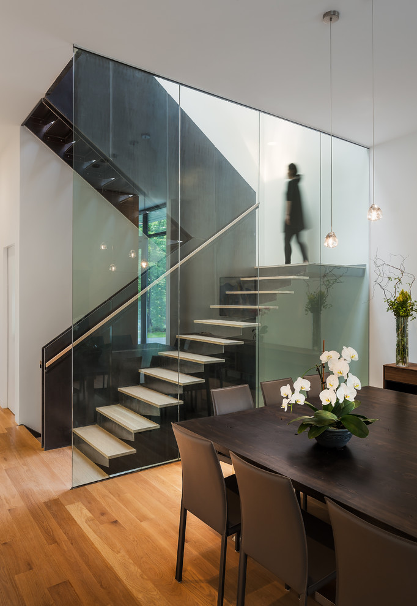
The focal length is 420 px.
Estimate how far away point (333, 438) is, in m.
2.023
